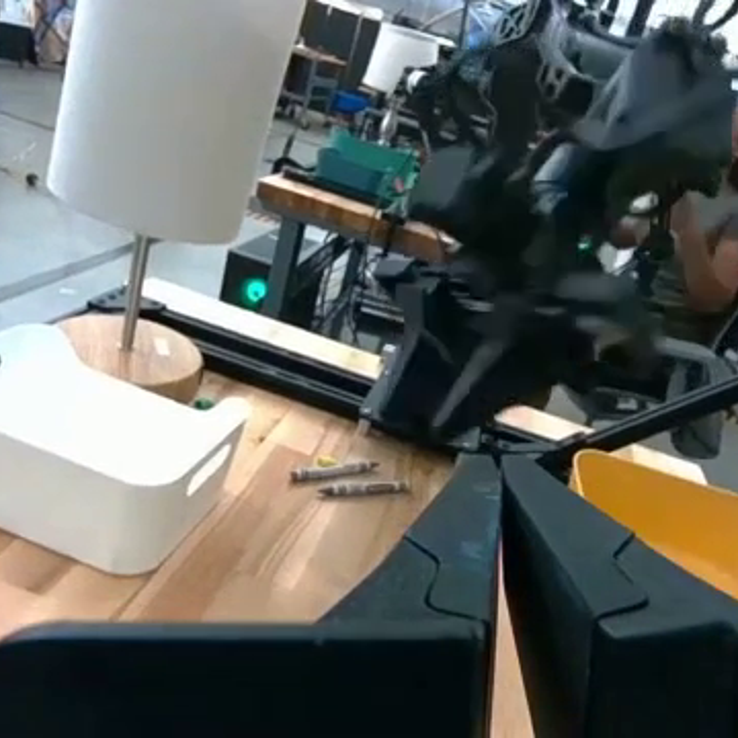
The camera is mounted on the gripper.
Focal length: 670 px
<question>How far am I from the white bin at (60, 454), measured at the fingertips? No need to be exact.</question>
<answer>15 inches from the fingertips.</answer>
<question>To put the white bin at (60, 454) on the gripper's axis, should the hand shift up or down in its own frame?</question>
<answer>It's down.</answer>
